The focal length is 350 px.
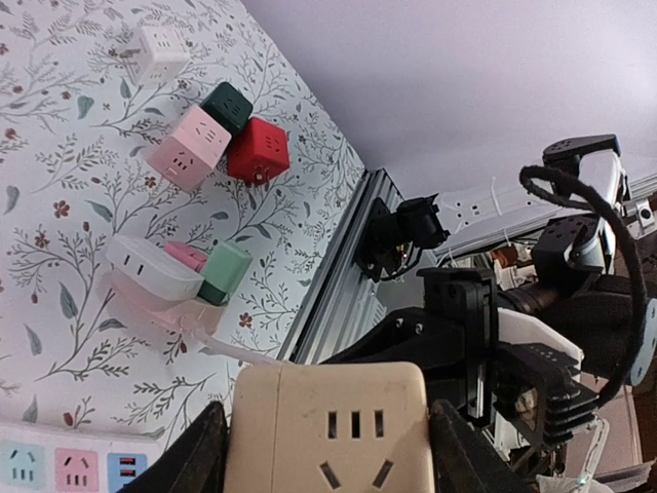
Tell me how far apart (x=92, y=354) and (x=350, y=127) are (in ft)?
2.224

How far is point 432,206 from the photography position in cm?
56.0

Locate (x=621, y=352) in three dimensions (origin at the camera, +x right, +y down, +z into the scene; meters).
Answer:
(0.167, 0.062, 0.142)

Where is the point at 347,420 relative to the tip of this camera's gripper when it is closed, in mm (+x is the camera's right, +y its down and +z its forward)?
(6, -6, -8)

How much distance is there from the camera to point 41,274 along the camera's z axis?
224mm

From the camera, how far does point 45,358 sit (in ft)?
0.676

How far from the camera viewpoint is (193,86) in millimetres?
424

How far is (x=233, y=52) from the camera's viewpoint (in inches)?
20.32

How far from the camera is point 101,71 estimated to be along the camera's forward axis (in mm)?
314

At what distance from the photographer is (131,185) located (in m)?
0.318

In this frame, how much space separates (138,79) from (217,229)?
0.672 feet

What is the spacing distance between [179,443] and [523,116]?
811 mm

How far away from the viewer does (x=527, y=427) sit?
0.376 ft

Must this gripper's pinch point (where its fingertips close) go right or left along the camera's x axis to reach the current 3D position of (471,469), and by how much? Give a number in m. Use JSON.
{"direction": "right", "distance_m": 0.032}

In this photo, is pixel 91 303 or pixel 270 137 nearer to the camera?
pixel 91 303

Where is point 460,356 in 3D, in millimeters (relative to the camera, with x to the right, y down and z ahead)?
(72, 61, 170)

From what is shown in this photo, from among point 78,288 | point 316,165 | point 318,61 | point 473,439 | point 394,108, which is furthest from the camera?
point 394,108

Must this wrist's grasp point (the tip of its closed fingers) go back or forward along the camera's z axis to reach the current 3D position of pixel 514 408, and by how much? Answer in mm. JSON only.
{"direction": "forward", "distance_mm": 35}

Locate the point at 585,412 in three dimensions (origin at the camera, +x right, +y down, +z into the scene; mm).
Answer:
(98, 64, 95)

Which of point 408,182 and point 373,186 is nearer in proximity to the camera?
point 373,186

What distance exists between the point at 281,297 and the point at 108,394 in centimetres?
24.3

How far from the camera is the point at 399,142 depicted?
76.6 cm

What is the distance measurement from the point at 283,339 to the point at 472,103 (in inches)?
23.75

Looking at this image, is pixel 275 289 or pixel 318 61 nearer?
pixel 275 289

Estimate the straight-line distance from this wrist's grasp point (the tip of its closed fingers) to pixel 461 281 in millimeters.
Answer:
119

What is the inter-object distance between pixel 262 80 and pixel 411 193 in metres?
0.473

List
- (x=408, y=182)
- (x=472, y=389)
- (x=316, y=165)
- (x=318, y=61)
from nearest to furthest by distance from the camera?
1. (x=472, y=389)
2. (x=316, y=165)
3. (x=318, y=61)
4. (x=408, y=182)
